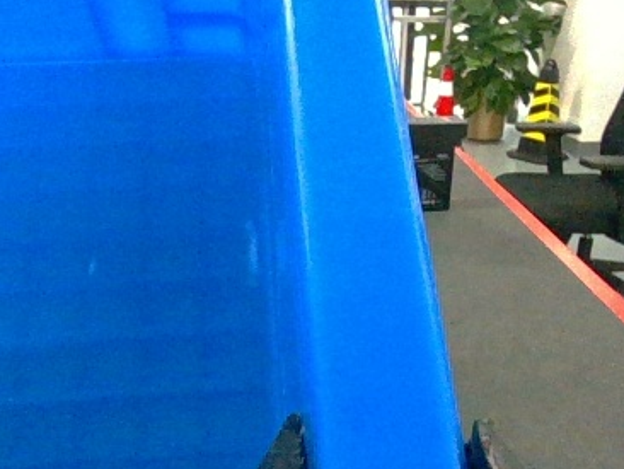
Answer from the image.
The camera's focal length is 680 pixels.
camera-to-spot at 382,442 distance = 0.075 m
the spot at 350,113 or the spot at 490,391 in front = the spot at 350,113
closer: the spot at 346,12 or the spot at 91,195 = the spot at 346,12
